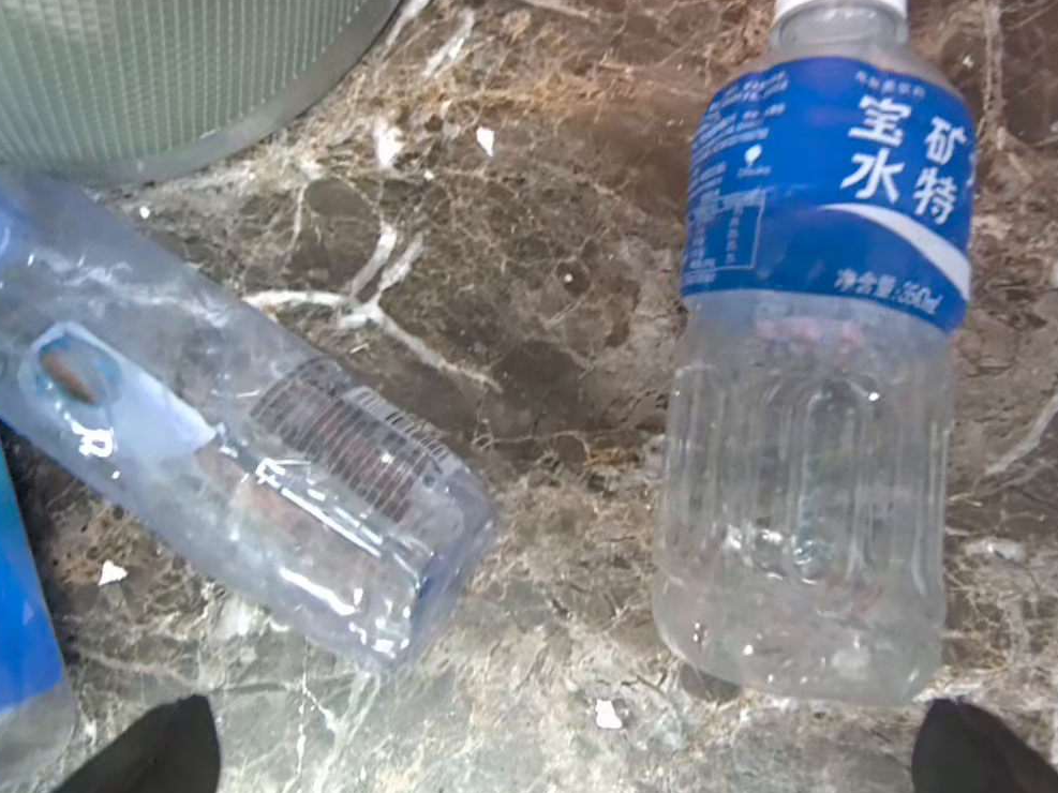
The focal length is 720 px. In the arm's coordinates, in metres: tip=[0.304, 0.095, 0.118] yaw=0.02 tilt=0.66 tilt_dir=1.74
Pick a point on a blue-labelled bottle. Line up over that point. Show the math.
Blue-labelled bottle: at (807, 335)
Going straight down, the gripper lands at: (594, 603)
Offset right in the picture ≈ 0.047 m
Offset up in the picture ≈ 0.058 m
Picture right, in the arm's axes = (cos(yaw), sin(yaw)) = (cos(0.02), sin(0.02)) = (1.000, 0.020)
Picture up, in the arm's axes = (-sin(yaw), cos(yaw)) = (-0.020, 1.000)
Move = offset right × picture right + offset up × picture up = 0.047 × (1.000, 0.020) + 0.058 × (-0.020, 1.000) = (0.046, 0.059) m
New position = tip + move = (0.304, 0.095) + (0.046, 0.059) = (0.350, 0.154) m
Distance to move = √(0.046² + 0.059²) = 0.075 m
Lined up before moving (within 0.02 m)? 0.075 ≥ 0.02, so no
